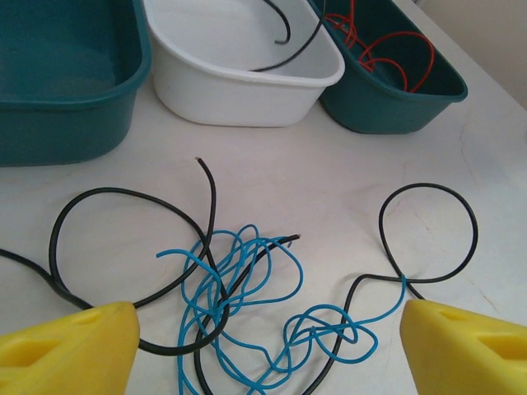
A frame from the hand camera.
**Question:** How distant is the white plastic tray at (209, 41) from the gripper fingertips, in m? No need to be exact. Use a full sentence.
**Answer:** Measured at the fingertips, my distance to the white plastic tray at (209, 41) is 0.32 m.

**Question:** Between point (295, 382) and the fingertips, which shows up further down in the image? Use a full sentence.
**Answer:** In the image, point (295, 382) appears further down.

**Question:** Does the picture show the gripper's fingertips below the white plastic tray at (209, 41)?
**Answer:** Yes.

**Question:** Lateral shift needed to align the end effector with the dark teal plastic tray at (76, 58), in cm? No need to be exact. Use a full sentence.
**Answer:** Taken left-right from the claw, the dark teal plastic tray at (76, 58) is located 15 cm to the left.

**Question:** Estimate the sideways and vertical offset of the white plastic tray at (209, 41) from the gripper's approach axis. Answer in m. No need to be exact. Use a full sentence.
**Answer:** Aligning the claw with the white plastic tray at (209, 41) in gripper coordinates takes 0.06 m to the left and 0.07 m up.

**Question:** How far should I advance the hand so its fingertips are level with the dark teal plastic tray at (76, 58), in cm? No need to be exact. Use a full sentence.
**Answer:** The dark teal plastic tray at (76, 58) lies ahead of the gripper tips, along the gripper axis, by 21 cm.

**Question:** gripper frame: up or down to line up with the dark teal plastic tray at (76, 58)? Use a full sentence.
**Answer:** For pointing at the dark teal plastic tray at (76, 58), the required vertical shift in the tool frame is up.

